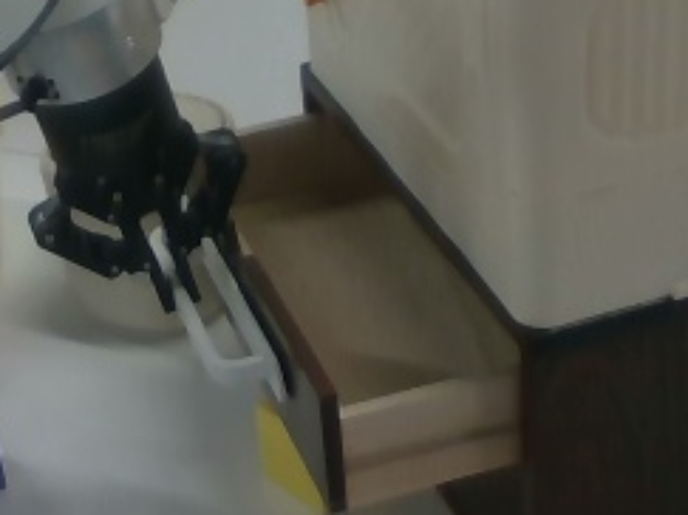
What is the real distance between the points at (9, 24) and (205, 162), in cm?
21.1
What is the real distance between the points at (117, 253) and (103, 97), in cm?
12.2
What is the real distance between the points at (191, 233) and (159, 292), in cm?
4.4
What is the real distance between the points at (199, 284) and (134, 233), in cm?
6.8
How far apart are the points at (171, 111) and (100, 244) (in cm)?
11.1
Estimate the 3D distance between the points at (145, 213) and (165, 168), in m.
0.033
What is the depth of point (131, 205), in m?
0.952
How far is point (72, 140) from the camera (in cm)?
90.6
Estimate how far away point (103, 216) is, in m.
0.962
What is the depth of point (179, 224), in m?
0.973
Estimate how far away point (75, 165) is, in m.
0.919
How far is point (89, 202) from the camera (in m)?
0.953
